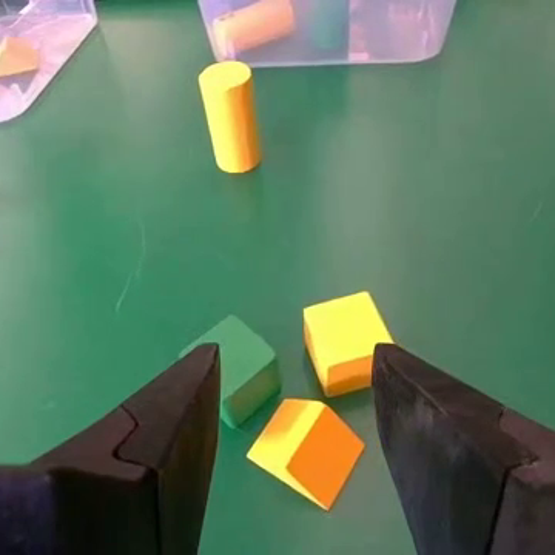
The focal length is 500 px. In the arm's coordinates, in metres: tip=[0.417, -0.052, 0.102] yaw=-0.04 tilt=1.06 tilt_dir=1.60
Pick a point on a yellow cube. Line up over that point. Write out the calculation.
Yellow cube: pixel (346, 339)
Going straight down, the gripper lands at: (317, 515)
Offset right in the picture ≈ 0.017 m
Offset up in the picture ≈ 0.057 m
Picture right, in the arm's axes = (cos(yaw), sin(yaw)) = (cos(-0.04), sin(-0.04)) = (0.999, -0.040)
Picture up, in the arm's axes = (-sin(yaw), cos(yaw)) = (0.040, 0.999)
Move = offset right × picture right + offset up × picture up = 0.017 × (0.999, -0.040) + 0.057 × (0.040, 0.999) = (0.019, 0.056) m
Target = tip + move = (0.417, -0.052) + (0.019, 0.056) = (0.436, 0.004) m
Length of the move = √(0.019² + 0.056²) = 0.059 m
Lined up already (within 0.02 m)? 0.059 ≥ 0.02, so no
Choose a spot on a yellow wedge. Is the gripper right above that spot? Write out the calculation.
Yellow wedge: pixel (307, 449)
Going straight down, the gripper lands at: (317, 515)
Offset right in the picture ≈ -0.002 m
Offset up in the picture ≈ 0.018 m
Picture right, in the arm's axes = (cos(yaw), sin(yaw)) = (cos(-0.04), sin(-0.04)) = (0.999, -0.040)
Picture up, in the arm's axes = (-sin(yaw), cos(yaw)) = (0.040, 0.999)
Move = offset right × picture right + offset up × picture up = -0.002 × (0.999, -0.040) + 0.018 × (0.040, 0.999) = (-0.001, 0.018) m
Target = tip + move = (0.417, -0.052) + (-0.001, 0.018) = (0.416, -0.034) m
Length of the move = √((-0.001)² + 0.018²) = 0.018 m
Lined up (within 0.02 m)? 0.018 < 0.02, so yes
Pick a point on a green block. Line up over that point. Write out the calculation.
Green block: pixel (241, 367)
Going straight down, the gripper lands at: (317, 515)
Offset right in the picture ≈ -0.026 m
Offset up in the picture ≈ 0.047 m
Picture right, in the arm's axes = (cos(yaw), sin(yaw)) = (cos(-0.04), sin(-0.04)) = (0.999, -0.040)
Picture up, in the arm's axes = (-sin(yaw), cos(yaw)) = (0.040, 0.999)
Move = offset right × picture right + offset up × picture up = -0.026 × (0.999, -0.040) + 0.047 × (0.040, 0.999) = (-0.024, 0.048) m
Target = tip + move = (0.417, -0.052) + (-0.024, 0.048) = (0.393, -0.004) m
Length of the move = √((-0.024)² + 0.048²) = 0.054 m
Lined up already (within 0.02 m)? 0.054 ≥ 0.02, so no
